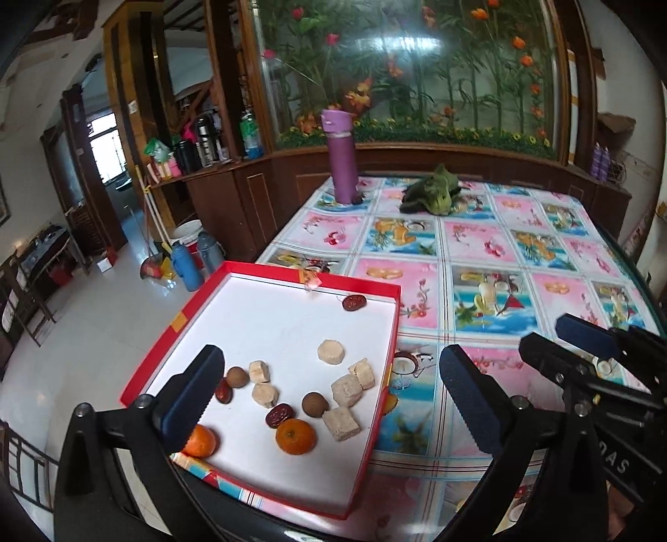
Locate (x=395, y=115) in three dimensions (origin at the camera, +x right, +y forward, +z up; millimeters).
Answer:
(349, 1156, 856)

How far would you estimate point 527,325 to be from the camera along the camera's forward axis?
24.9 cm

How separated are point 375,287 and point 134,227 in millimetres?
4094

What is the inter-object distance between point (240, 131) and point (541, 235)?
1.586m

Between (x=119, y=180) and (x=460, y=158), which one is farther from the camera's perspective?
(x=119, y=180)

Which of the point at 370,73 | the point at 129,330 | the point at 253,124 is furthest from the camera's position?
the point at 129,330

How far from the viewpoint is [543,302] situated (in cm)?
26.9

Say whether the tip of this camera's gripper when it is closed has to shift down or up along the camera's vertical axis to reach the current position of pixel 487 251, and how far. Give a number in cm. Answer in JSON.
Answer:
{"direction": "up", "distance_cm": 7.5}

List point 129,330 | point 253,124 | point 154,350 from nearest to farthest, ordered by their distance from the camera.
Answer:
point 154,350 → point 253,124 → point 129,330

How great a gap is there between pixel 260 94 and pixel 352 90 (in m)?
0.514

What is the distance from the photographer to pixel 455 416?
0.191 meters

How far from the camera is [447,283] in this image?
33.1cm

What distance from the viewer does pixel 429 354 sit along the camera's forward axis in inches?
9.89

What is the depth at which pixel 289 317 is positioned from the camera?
309 millimetres

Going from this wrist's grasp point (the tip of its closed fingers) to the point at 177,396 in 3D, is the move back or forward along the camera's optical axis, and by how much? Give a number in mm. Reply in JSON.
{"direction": "back", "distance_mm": 65}

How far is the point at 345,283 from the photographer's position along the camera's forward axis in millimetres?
325

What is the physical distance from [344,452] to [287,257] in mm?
311

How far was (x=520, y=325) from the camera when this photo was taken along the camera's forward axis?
0.251 meters

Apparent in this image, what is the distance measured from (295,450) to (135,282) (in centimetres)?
240.1

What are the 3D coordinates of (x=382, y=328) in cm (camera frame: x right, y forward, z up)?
(5.9, 28.5, -6.1)

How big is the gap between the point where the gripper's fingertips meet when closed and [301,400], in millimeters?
127

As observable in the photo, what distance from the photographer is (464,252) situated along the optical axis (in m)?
0.381

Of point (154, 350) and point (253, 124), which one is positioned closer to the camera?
point (154, 350)

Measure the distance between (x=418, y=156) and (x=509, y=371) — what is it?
1.223 meters

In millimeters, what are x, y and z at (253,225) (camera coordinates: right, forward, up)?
(-493, 1557, 315)

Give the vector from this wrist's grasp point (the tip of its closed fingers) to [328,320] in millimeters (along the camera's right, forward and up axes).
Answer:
(-2, 170, -19)
